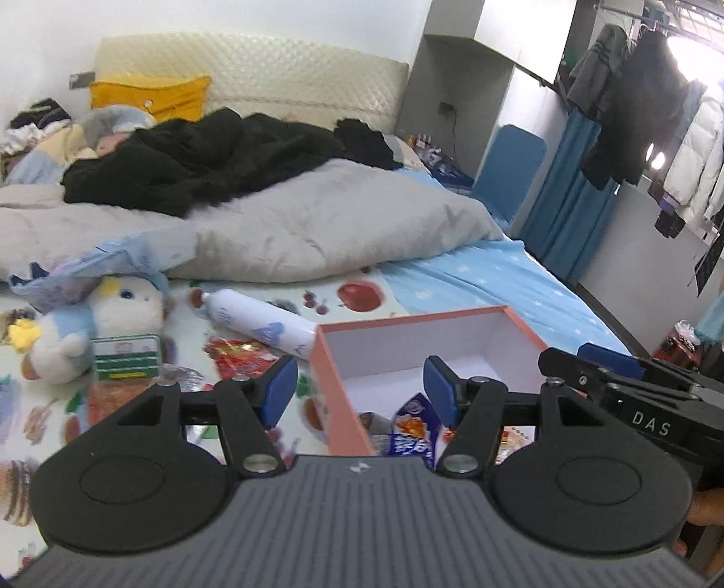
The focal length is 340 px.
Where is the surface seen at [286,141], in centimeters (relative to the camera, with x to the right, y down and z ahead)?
(-19.6, -36.9, 81.1)

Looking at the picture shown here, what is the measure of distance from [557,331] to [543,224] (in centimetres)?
191.9

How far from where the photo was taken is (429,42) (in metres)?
1.669

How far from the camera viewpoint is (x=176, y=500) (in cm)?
4.4

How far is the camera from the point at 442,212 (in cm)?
82.6

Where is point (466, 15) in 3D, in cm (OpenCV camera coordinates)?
(55.5, -143.1, 131.2)

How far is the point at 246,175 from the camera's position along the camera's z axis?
0.722 m

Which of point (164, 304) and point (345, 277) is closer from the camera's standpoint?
point (164, 304)

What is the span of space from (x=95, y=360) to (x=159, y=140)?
0.554 meters

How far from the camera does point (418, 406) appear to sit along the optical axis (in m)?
0.389

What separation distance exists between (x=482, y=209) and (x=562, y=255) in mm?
1630

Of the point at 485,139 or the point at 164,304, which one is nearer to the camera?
the point at 164,304

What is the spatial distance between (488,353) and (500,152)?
5.182ft

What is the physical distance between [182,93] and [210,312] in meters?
1.389

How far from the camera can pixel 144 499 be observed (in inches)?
1.66

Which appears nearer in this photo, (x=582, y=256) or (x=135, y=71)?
(x=135, y=71)

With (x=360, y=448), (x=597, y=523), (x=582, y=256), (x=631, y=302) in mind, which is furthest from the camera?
(x=582, y=256)

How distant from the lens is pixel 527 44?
140.8 cm

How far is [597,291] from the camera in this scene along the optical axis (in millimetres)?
2055

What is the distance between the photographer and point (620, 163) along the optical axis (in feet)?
3.700

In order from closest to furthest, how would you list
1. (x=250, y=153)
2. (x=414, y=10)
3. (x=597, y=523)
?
1. (x=597, y=523)
2. (x=250, y=153)
3. (x=414, y=10)

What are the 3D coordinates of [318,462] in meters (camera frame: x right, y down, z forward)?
(-0.009, 0.035, 0.060)

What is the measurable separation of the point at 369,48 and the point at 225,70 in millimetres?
846
